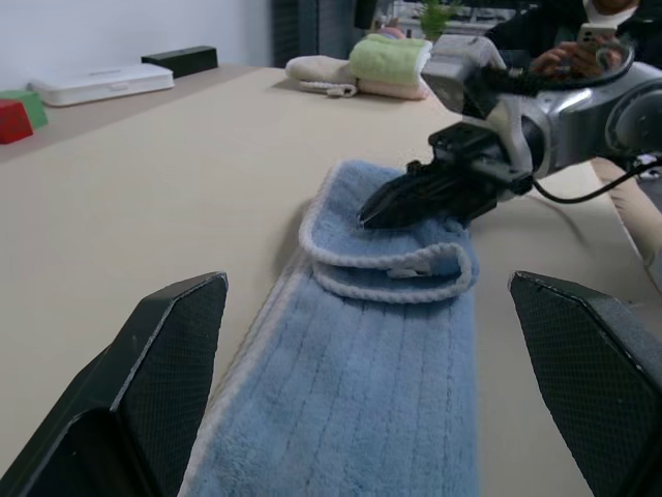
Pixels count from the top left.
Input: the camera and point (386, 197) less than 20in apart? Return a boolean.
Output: True
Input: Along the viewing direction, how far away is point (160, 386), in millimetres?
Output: About 67mm
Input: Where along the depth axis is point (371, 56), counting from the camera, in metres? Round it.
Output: About 0.66m
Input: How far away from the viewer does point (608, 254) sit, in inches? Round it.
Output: About 12in
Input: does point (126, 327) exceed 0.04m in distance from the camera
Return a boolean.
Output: True
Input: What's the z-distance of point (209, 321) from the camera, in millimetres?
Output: About 92mm
